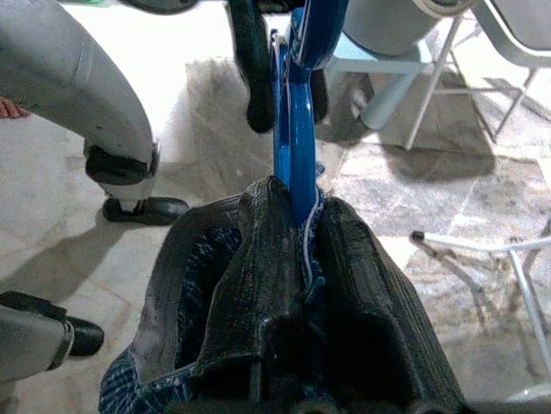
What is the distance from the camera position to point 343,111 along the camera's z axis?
1.08m

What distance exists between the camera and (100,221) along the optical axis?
79.4cm

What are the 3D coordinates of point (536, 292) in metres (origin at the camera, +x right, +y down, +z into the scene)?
(0.783, 0.270, 1.036)

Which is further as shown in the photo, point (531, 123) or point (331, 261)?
point (531, 123)

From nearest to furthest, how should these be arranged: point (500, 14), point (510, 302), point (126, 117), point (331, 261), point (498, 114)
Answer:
1. point (331, 261)
2. point (126, 117)
3. point (500, 14)
4. point (510, 302)
5. point (498, 114)

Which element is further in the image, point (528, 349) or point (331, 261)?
point (528, 349)

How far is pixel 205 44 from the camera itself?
1.04m

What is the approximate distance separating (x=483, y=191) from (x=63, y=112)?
117.7cm

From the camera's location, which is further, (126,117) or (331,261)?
(126,117)

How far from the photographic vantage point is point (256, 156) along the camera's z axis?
951 millimetres

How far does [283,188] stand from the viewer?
0.09 metres

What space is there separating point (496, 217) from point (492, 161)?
0.21 m

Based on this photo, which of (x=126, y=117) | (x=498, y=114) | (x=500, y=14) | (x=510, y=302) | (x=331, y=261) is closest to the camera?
(x=331, y=261)

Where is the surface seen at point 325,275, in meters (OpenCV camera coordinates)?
(0.010, 0.014, 0.067)

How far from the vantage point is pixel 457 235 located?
1032mm

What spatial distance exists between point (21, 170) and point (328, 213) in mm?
935

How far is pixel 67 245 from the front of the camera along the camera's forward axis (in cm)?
76.1

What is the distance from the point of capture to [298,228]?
7.7 centimetres

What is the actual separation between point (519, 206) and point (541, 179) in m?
0.17

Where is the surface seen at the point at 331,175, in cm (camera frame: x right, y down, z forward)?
(15.9, -7.6, 98.8)

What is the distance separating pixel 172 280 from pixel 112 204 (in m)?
0.75

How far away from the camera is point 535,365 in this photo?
950 millimetres

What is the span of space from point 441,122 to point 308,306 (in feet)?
4.19
